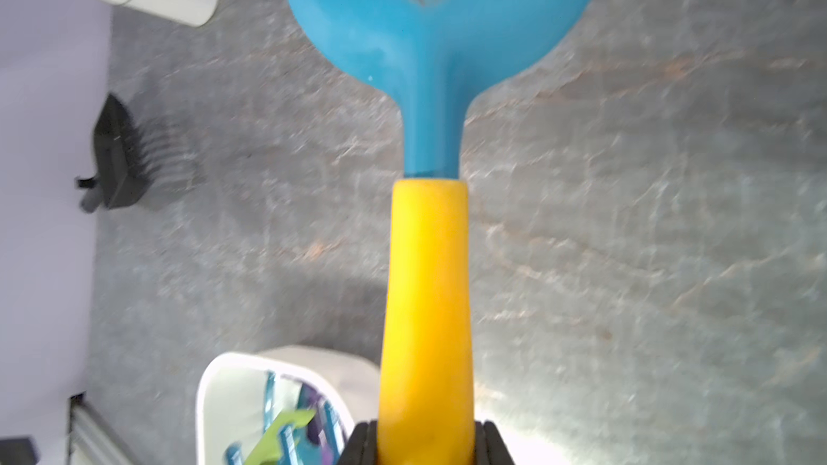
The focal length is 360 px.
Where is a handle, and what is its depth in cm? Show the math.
Position in the image: (425, 416)
Edges: (381, 374), (472, 375)
Apparent span = sqrt((472 - 381)^2 + (375 - 374)^2) = 91 px
Actual span ≈ 1.7 cm
Distance = focal length * actual span / apparent span = 360 * 1.7 / 91 = 6.7 cm
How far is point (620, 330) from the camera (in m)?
0.20
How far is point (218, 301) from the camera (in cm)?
37.9
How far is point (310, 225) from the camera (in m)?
0.31
